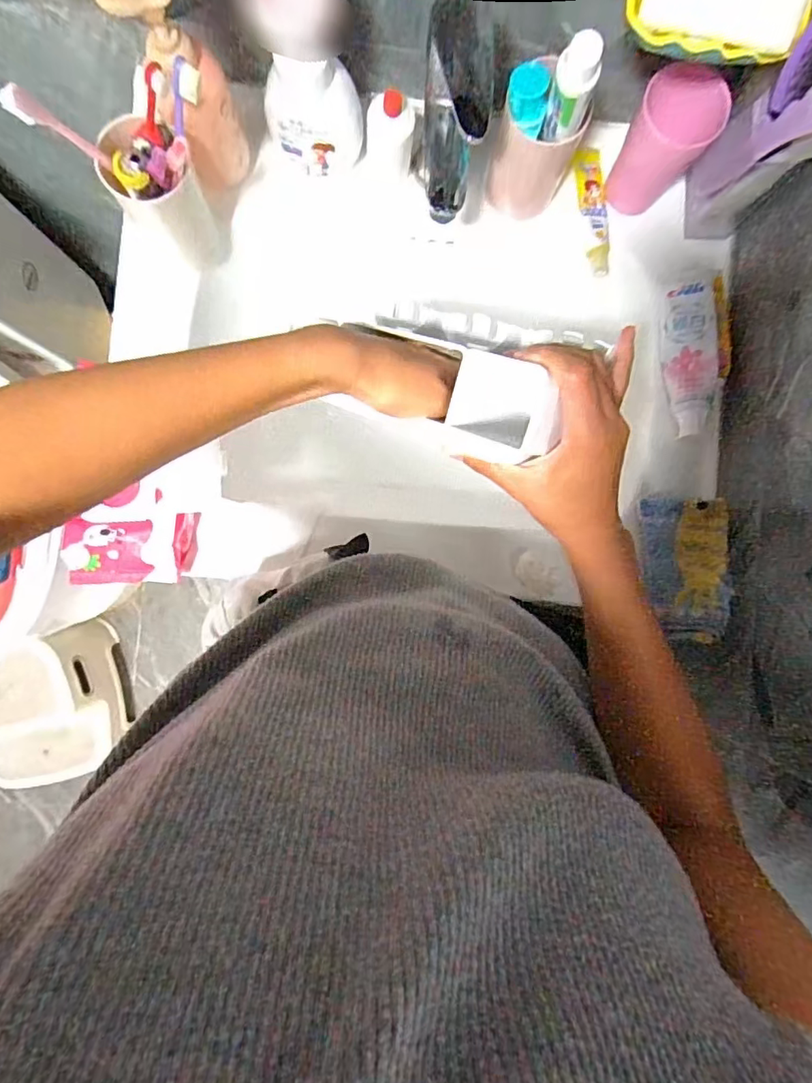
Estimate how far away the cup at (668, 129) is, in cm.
48.8
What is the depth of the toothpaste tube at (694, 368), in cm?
53.3
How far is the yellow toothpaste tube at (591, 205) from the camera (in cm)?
54.7
